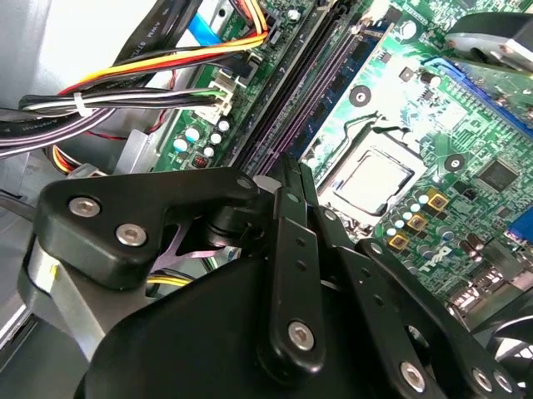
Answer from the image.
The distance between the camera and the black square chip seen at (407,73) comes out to 17.4 centimeters.
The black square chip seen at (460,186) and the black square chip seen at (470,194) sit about 0.9 centimeters from each other.
